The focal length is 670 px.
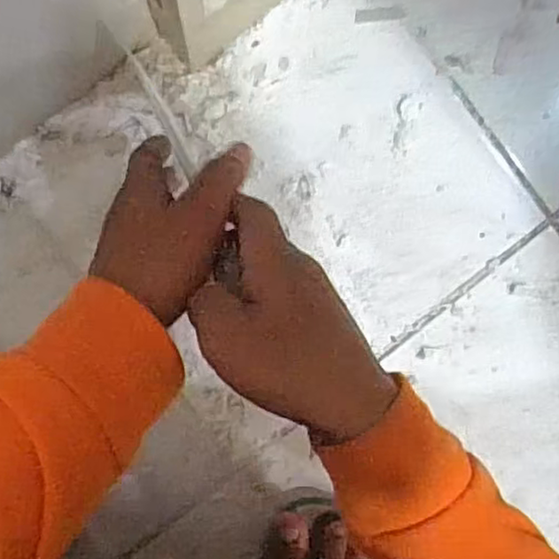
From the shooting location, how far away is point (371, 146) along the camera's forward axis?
49.4 centimetres

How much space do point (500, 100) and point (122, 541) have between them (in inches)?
17.05

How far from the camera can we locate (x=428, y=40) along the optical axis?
0.49 metres

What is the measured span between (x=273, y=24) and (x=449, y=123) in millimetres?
147

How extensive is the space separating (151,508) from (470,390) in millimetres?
261

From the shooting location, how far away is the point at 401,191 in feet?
1.64

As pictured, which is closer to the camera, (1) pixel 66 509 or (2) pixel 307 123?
(1) pixel 66 509

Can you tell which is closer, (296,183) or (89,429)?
(89,429)

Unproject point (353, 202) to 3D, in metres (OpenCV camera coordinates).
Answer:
(0.054, -0.057, 0.497)

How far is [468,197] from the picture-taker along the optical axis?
0.51 metres

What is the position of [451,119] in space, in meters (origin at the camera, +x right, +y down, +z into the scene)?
(0.125, -0.117, 0.498)

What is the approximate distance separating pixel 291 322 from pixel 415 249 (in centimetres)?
22.7

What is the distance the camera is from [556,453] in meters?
0.54

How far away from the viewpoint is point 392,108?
49.3 cm

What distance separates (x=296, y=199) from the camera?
1.621 feet

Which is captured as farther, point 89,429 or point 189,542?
point 189,542

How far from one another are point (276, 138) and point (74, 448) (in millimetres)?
291

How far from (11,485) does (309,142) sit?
32.5 centimetres

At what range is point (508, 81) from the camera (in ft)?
1.65

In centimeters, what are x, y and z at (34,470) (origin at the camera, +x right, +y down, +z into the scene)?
(-9.7, 7.6, 26.0)

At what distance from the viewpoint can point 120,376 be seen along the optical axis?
289mm
